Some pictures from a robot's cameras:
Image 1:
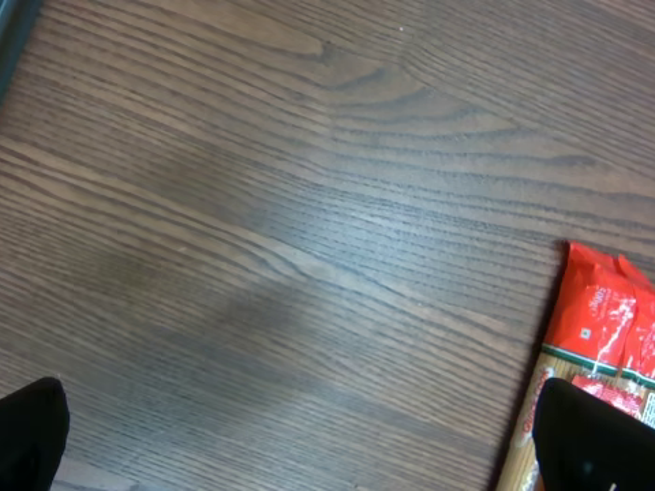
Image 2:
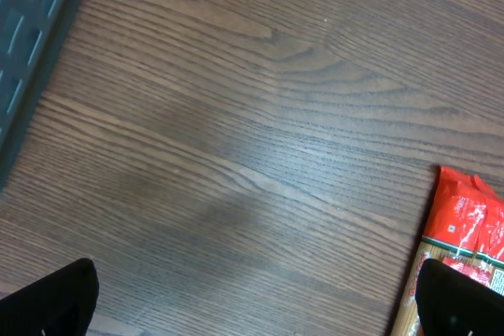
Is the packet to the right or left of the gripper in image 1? right
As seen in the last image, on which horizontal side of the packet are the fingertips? left
